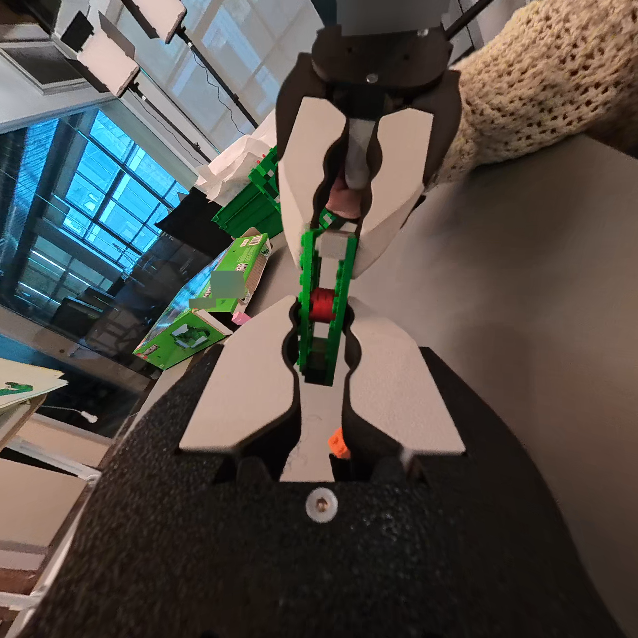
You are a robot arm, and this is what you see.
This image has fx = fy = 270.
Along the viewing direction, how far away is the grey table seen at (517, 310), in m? approx. 0.162 metres
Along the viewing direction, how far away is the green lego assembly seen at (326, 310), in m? approx. 0.109 metres
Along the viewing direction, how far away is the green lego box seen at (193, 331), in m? approx. 0.474 metres
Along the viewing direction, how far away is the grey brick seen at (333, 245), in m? approx. 0.098 metres
